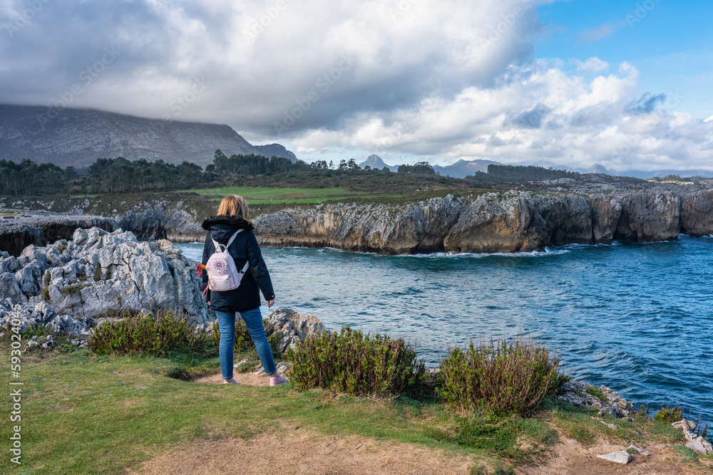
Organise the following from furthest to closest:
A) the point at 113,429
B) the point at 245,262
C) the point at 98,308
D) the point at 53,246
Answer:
the point at 53,246 > the point at 98,308 > the point at 245,262 > the point at 113,429

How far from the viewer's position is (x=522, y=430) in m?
5.41

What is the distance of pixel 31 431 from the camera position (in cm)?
446

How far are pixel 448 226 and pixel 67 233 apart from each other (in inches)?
1488

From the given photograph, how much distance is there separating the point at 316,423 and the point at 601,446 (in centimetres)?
391

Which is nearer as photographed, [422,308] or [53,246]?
[53,246]

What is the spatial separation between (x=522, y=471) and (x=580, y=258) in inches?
1627

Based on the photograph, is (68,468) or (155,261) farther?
(155,261)

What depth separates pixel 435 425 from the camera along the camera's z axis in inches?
221

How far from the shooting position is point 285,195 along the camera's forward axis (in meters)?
66.8

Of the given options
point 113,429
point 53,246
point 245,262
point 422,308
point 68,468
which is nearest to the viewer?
point 68,468

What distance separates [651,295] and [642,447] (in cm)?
2465

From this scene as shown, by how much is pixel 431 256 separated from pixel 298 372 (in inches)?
1513

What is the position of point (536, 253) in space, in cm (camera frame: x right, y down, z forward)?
(2033, 185, 4356)

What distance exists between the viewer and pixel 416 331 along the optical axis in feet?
58.6

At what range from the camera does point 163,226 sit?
63750 millimetres

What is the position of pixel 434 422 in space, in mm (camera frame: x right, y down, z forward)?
(1157, 2747, 5715)

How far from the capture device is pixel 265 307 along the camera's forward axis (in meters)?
20.4

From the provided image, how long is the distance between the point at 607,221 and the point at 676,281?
86.7ft

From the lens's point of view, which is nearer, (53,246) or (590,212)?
(53,246)

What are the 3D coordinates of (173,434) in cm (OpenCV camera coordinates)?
(-220, 238, 465)

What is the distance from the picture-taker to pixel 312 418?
541cm

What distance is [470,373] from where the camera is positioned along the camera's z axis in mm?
6117
